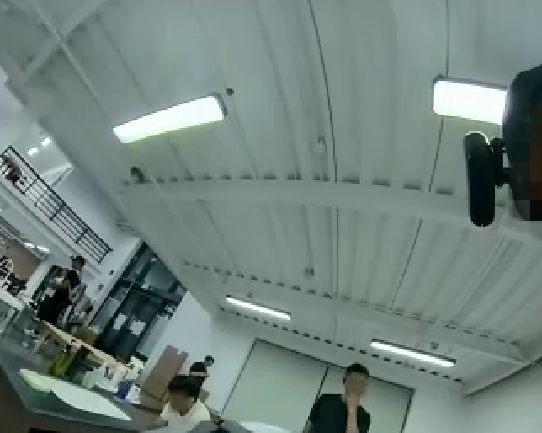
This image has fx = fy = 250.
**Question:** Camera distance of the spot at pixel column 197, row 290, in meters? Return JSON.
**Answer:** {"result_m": 4.536}

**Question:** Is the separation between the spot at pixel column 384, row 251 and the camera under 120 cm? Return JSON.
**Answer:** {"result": false}

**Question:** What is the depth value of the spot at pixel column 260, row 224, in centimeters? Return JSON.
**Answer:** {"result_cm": 290.9}

